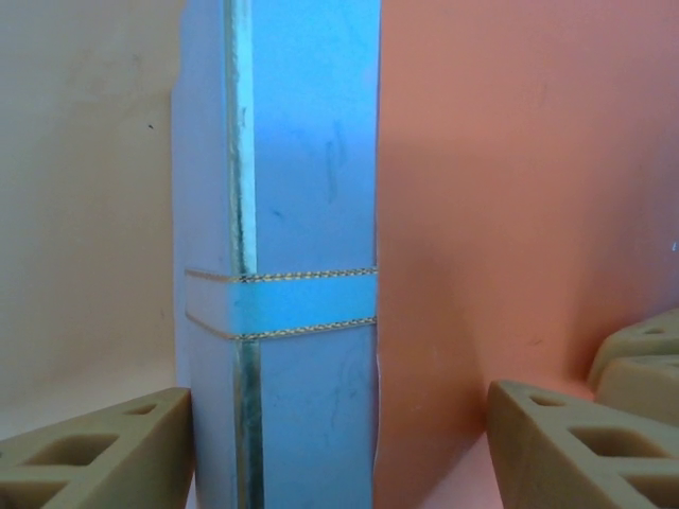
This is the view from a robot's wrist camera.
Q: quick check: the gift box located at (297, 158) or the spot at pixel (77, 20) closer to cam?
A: The gift box located at (297, 158).
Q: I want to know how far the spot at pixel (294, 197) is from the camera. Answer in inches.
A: 2.6 inches.
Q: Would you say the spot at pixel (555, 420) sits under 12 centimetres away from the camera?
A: Yep.
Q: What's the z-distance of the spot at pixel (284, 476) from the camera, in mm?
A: 68 millimetres.
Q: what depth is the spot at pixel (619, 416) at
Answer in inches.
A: 2.8 inches.
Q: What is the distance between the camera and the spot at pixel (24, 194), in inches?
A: 4.0 inches.
